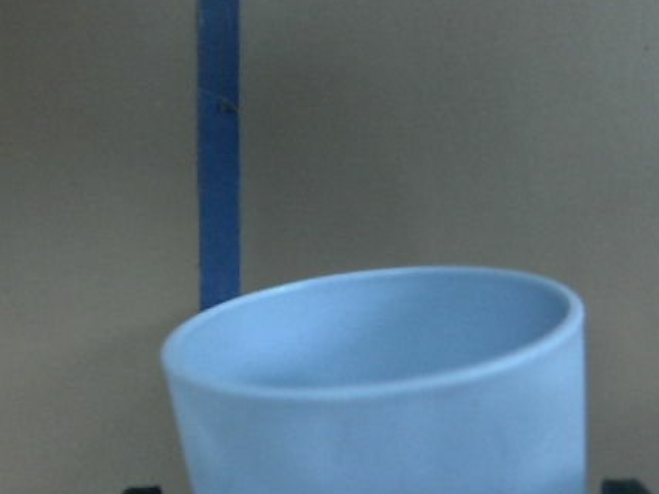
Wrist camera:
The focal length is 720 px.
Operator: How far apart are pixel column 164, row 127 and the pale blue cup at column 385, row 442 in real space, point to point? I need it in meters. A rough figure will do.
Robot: I get 0.10 meters.
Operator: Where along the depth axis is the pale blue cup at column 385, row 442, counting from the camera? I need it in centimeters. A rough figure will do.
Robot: The depth is 14 centimeters.
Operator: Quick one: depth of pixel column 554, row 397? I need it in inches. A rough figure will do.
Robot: Its depth is about 6 inches.
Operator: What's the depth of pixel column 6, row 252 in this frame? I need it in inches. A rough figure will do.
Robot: Around 7 inches.
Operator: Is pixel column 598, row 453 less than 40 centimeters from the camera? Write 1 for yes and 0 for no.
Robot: 1
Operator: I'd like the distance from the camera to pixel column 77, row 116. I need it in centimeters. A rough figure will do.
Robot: 18 centimeters or so.
